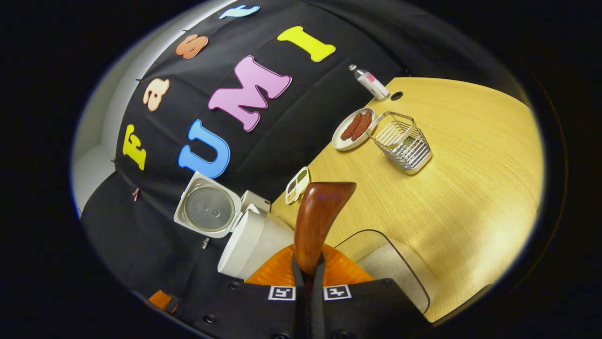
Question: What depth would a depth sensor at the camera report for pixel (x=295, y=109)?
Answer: 714 millimetres from the camera.

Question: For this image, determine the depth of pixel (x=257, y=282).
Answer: 68 millimetres from the camera.

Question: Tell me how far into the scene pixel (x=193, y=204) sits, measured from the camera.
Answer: Close to 488 millimetres.

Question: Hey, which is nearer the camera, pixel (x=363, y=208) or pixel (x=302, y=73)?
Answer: Looks like pixel (x=363, y=208).

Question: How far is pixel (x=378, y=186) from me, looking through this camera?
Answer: Somewhere near 319 millimetres.

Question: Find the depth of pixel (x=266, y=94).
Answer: Its depth is about 666 millimetres.

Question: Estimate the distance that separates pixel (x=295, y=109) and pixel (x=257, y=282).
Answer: 759 millimetres

